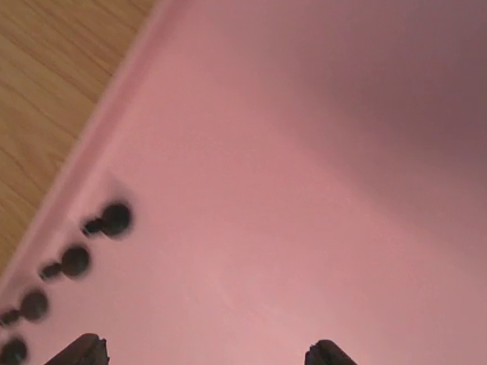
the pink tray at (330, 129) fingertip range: 10 centimetres.
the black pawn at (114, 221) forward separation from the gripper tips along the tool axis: 10 centimetres.
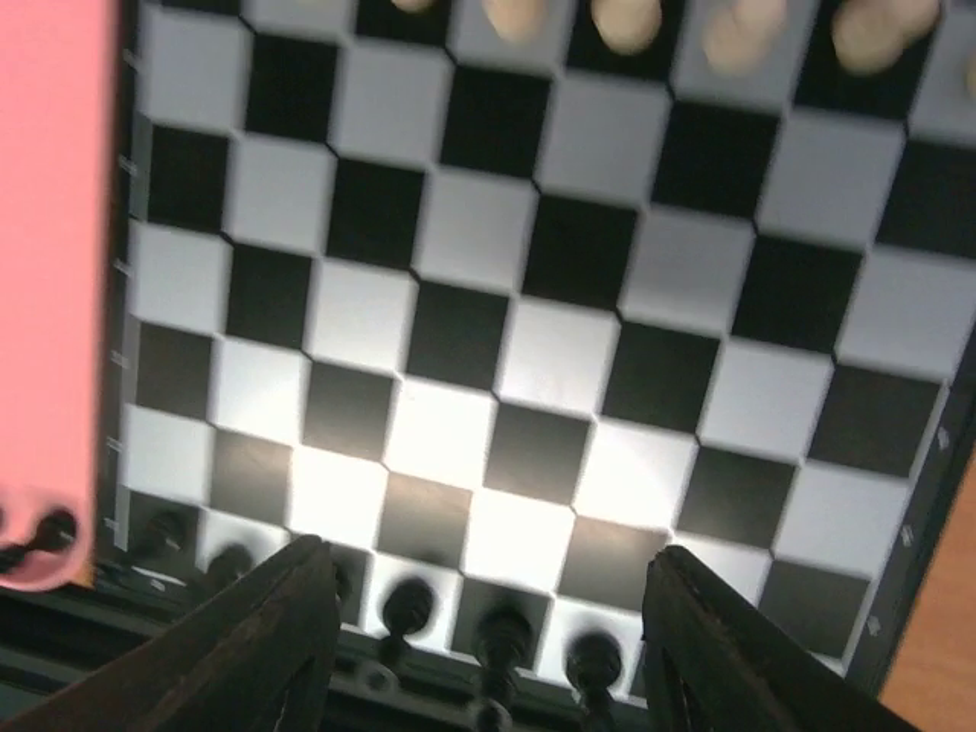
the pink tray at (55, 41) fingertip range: 23 centimetres.
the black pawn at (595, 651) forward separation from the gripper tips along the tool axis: 7 centimetres.
